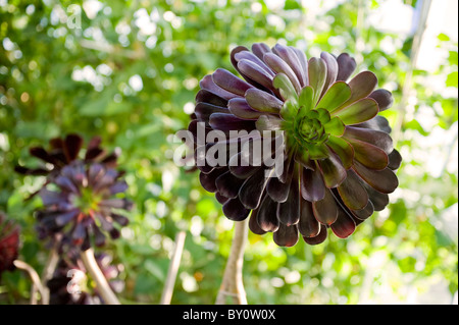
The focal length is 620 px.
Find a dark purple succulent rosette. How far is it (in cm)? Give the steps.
Location: (311, 145)
Edge pixels: (232, 53), (360, 222)
Size in pixels = sqrt((360 - 232)**2 + (222 - 53)**2) = 212 px
Physical size ~ 18.8 cm
Distance from the camera = focal length * physical size / size in pixels = 620 * 18.8 / 212 = 55.0 cm
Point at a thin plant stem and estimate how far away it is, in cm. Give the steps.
Location: (235, 268)
Edge pixels: (225, 303), (242, 221)
Size in pixels = sqrt((242 - 225)**2 + (303 - 221)**2) = 84 px
Physical size ~ 8.6 cm
Distance from the camera = focal length * physical size / size in pixels = 620 * 8.6 / 84 = 63.5 cm
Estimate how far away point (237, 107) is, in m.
0.535
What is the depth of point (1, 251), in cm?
87.0
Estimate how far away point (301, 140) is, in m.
0.549
